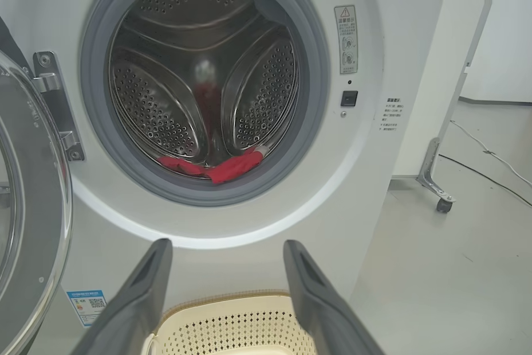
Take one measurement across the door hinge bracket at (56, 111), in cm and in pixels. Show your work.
Actual size ≈ 13.5 cm
Endpoints: (39, 52), (70, 161)
Size in the image = √((70 − 39)² + (161 − 52)²) = 113 px
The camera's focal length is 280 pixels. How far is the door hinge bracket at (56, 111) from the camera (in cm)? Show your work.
Distance from the camera = focal length × actual size ÷ size in the image = 280 × 13.5 ÷ 113 = 33.5 cm
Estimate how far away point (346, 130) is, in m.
0.401
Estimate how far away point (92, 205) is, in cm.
41.2
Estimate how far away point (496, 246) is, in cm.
81.6
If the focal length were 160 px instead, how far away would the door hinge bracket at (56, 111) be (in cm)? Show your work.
Distance from the camera = focal length × actual size ÷ size in the image = 160 × 13.5 ÷ 113 = 19.1 cm
